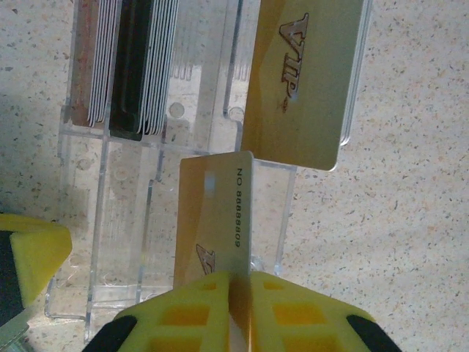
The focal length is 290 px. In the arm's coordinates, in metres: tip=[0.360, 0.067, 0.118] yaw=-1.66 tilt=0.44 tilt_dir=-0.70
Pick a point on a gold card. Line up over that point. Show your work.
Gold card: at (303, 70)
Going straight down, the gripper lands at: (197, 215)
Error right in the picture ≈ 0.022 m
Error up in the picture ≈ 0.069 m
Picture right, in the arm's axes = (cos(yaw), sin(yaw)) = (cos(-1.66), sin(-1.66)) = (-0.089, -0.996)
Picture up, in the arm's axes = (-sin(yaw), cos(yaw)) = (0.996, -0.089)
Move = error right × picture right + error up × picture up = 0.022 × (-0.089, -0.996) + 0.069 × (0.996, -0.089) = (0.067, -0.028) m
New position = tip + move = (0.360, 0.067) + (0.067, -0.028) = (0.427, 0.039) m
Distance to move = √(0.067² + (-0.028)²) = 0.073 m
Already lined up (within 0.02 m)? 0.073 ≥ 0.02, so no
